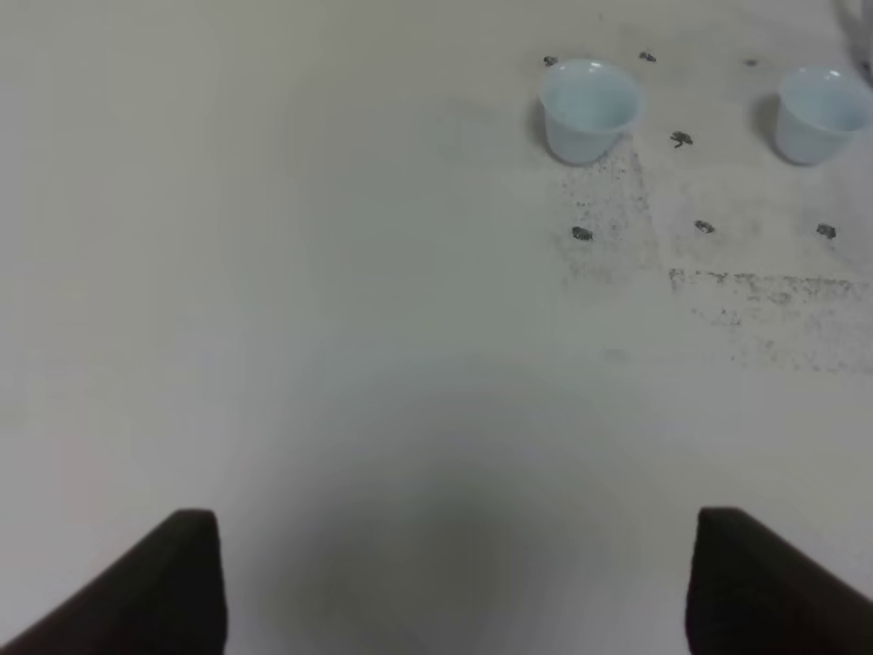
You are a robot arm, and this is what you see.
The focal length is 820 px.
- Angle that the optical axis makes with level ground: 54°
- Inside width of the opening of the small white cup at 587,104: 5 cm
